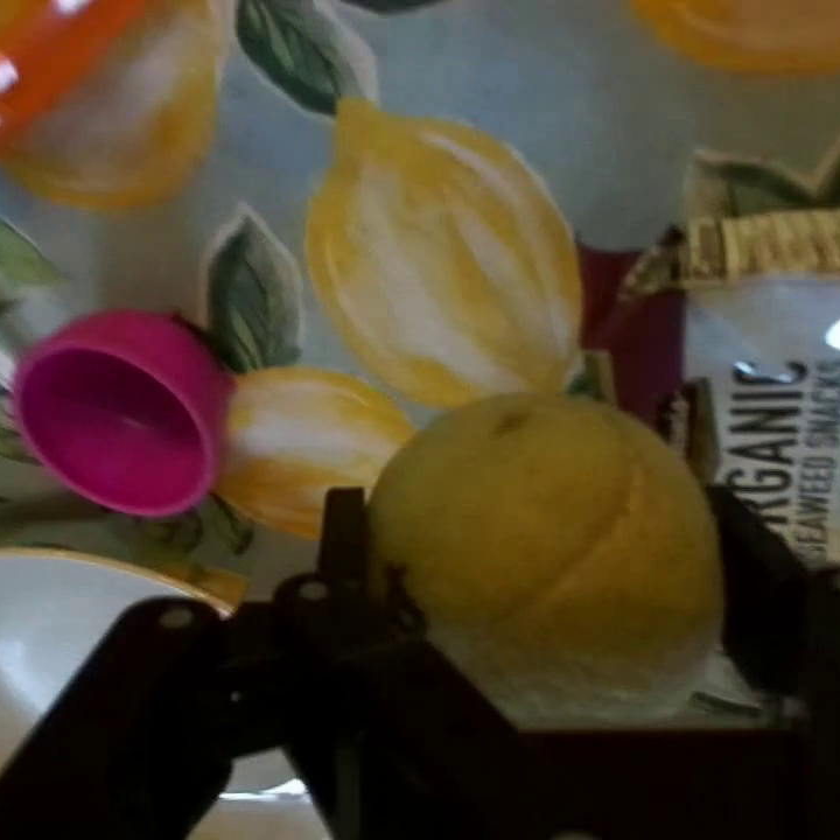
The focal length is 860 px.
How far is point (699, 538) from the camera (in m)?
0.139
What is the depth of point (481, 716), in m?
0.089
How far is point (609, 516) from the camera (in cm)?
13.4
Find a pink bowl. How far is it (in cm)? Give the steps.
Position in the image: (121, 389)
Endpoints: (14, 392), (225, 427)
Size in the image = √((225 − 14)² + (427 − 392)²) = 214 px
Real size ≈ 5.9 cm
Depth = focal length × real size ÷ size in the image = 860 × 5.9 ÷ 214 = 23.7 cm
